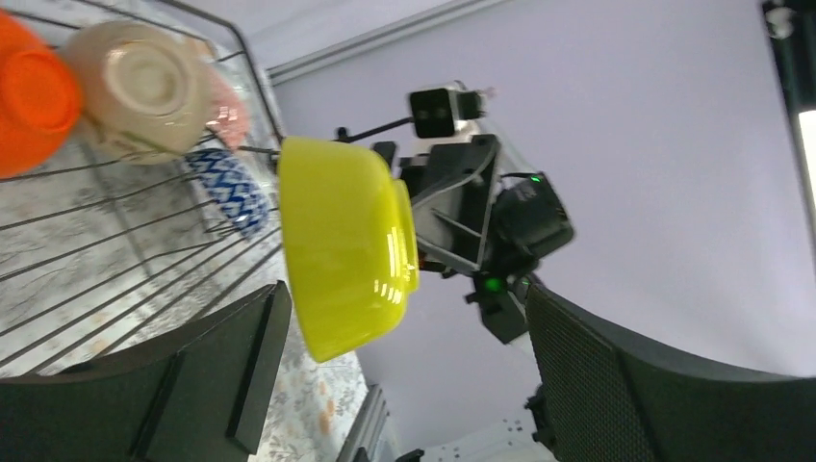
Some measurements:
**Which way, up or down in the image, would the cream bowl at (142, 77) have to slide to end up at the yellow-green bowl at (344, 206)? Format: JSON**
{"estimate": "down"}

**The location of the yellow-green bowl at (344, 206): how do I move the blue-and-white bowl at (230, 187) there, using the camera's left/right, up/down and forward/back? Answer in centimeters. Positive means right and down and forward. Format: JSON**
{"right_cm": 15.3, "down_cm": 3.7, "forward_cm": -24.7}

**Please say which way the cream bowl at (142, 77) must be moved horizontally for it to be centred in this photo. Format: JSON**
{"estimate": "right"}

**The cream bowl at (142, 77) is fixed in place. Closer to the camera or farther from it: which way does the yellow-green bowl at (344, 206) have to go to reach it? Format: JSON**
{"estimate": "farther"}

